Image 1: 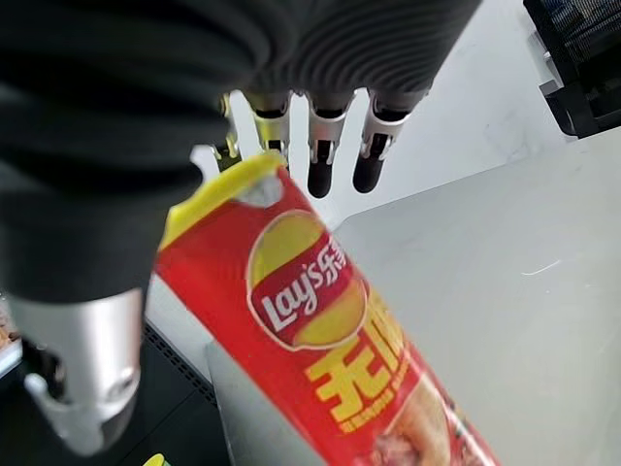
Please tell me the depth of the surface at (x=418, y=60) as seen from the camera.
Around 7.6 cm.
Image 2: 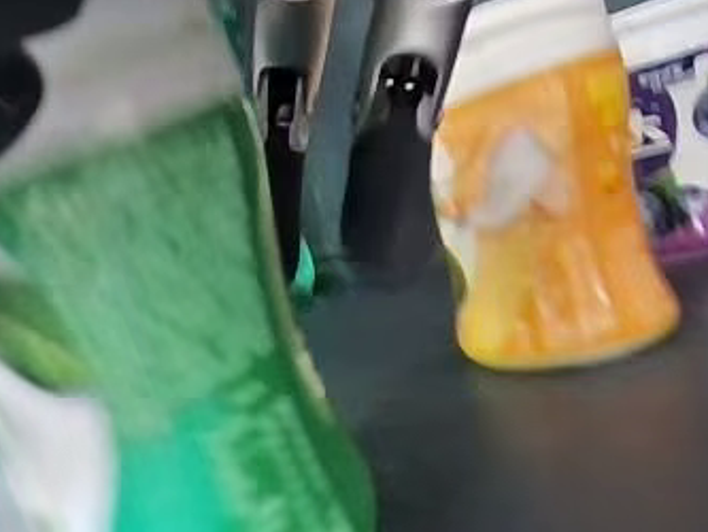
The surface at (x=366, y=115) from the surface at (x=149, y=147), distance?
About 5.1 cm, straight-line.
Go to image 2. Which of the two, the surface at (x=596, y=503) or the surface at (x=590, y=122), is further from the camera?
The surface at (x=590, y=122) is the farther one.
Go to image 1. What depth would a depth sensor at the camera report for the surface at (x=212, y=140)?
Maybe 6.1 cm.
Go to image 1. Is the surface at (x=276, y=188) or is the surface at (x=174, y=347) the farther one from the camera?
The farther one is the surface at (x=174, y=347).
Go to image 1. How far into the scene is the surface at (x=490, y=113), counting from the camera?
92.9 cm from the camera.
